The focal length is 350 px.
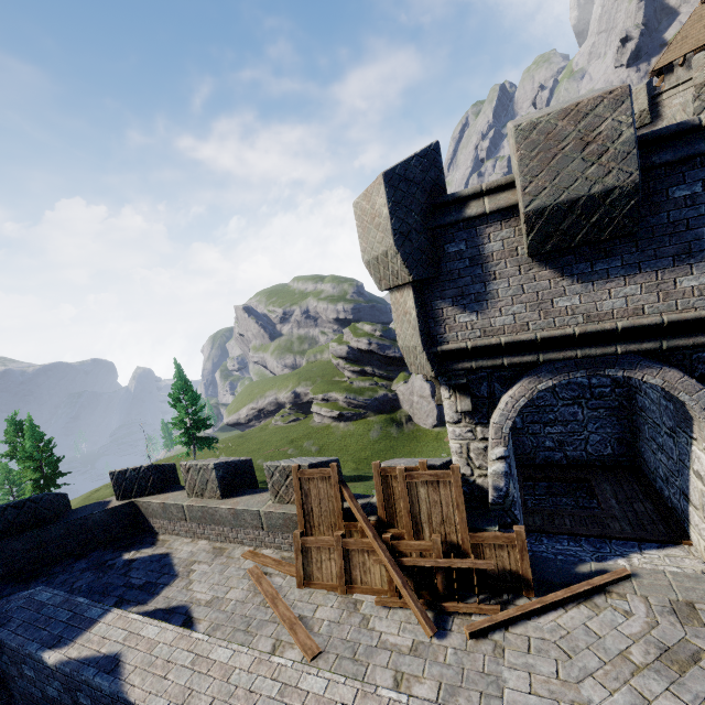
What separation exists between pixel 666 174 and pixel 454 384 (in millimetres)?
4187

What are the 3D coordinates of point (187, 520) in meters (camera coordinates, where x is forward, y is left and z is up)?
(9.76, 4.56, -4.65)

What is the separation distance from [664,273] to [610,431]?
19.8 ft

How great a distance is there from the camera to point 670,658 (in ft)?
15.5

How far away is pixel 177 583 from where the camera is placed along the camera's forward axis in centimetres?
811

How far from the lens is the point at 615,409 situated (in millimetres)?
9227

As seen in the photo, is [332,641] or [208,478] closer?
[332,641]

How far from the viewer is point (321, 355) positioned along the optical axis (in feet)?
257

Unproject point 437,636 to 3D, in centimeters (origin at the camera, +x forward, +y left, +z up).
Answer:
(564, -137, -454)

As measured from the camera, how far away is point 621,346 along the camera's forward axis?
5316 mm

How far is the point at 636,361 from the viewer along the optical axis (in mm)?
5402

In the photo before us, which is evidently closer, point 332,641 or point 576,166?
point 576,166

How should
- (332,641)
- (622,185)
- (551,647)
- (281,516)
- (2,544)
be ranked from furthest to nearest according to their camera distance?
1. (2,544)
2. (281,516)
3. (332,641)
4. (551,647)
5. (622,185)

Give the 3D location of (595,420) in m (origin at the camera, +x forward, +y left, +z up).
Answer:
(9.46, -6.52, -1.82)

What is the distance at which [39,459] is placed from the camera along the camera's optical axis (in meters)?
39.2

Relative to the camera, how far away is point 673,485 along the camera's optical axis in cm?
713

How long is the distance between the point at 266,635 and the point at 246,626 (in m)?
0.50

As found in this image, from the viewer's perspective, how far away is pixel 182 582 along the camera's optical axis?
8.12 m

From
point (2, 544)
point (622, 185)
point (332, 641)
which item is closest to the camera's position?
point (622, 185)

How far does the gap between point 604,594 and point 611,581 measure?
0.86ft

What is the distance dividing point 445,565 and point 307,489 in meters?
3.13

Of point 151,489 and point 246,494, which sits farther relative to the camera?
point 151,489

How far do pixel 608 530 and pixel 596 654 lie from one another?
115 inches
